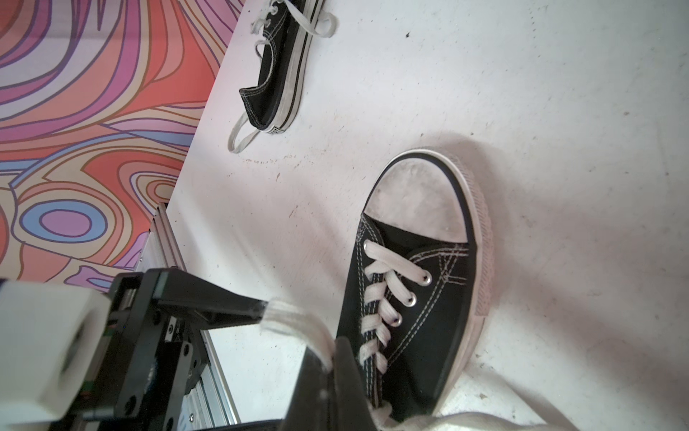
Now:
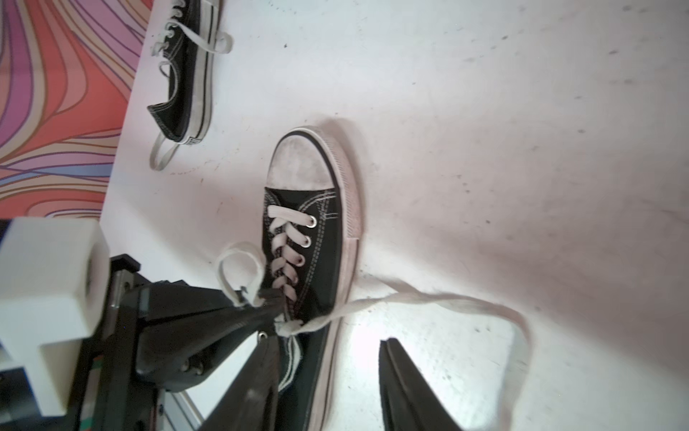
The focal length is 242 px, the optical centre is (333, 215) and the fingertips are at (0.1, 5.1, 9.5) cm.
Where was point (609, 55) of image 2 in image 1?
out of view
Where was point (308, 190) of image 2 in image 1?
[429, 238]
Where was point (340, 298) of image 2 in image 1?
[447, 390]
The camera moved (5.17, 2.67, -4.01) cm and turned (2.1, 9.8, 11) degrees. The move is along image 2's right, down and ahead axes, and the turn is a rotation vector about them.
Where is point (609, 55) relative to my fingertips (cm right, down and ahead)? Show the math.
Match in image 1: out of view, so can't triangulate
Depth by eye ≈ 13.5 cm
Right of the camera ≈ 15.5 cm
Down from the camera ≈ -8.3 cm
Offset = (right, down, depth) − fingertips = (15.5, -8.3, 13.5) − (0.1, 5.1, 9.5) = (15.4, -13.4, 4.0) cm
Between the fingers? no
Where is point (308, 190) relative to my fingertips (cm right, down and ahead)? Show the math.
Match in image 1: (429, 238)
Lens distortion: small
Without the rotation = (429, 238) rotated by (-2.1, -9.8, -11) degrees = (387, 232)
Shift in x = 387 − 308 = 79 px
Pixels from centre = 387 − 333 = 54 px
Depth = (focal length × move right − pixels from centre × move ahead) ÷ shift = (242 × 5.17 − 54 × (-4.01)) ÷ 79 = (1251.14 − (-216.54)) ÷ 79 = 1467.68 ÷ 79 = 18.6 cm
Right of the camera = (x − centre x) × depth ÷ focal length = (308 − 333) × 18.6 ÷ 242 = -1.9 cm
Down from the camera = (y − centre y) × depth ÷ focal length = (190 − 215) × 18.6 ÷ 242 = -1.9 cm
Offset = (right, down, depth) − fingertips = (-1.9, -1.9, 18.6) − (0.1, 5.1, 9.5) = (-2.0, -7.0, 9.1) cm
Between the fingers? no
